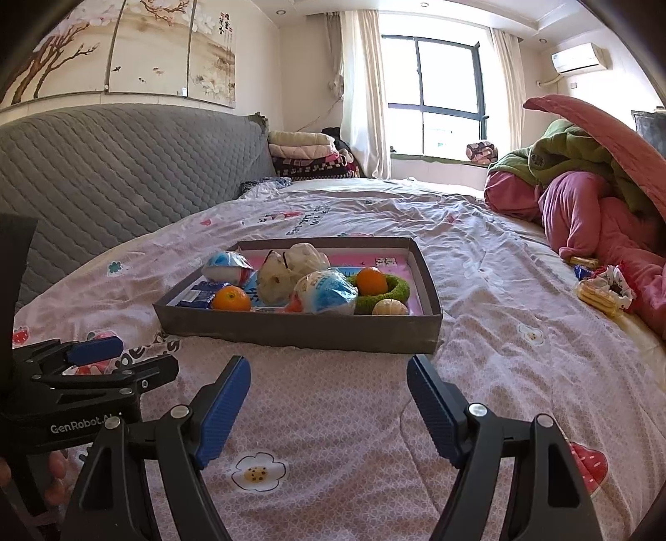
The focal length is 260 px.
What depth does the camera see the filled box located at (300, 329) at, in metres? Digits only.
0.215
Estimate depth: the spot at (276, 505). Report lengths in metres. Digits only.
0.100
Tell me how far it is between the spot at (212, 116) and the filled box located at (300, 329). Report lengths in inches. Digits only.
57.0
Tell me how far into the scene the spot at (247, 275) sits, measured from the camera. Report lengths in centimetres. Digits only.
32.4
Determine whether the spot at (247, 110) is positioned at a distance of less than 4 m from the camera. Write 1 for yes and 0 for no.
1
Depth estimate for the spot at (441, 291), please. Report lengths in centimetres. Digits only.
29.6
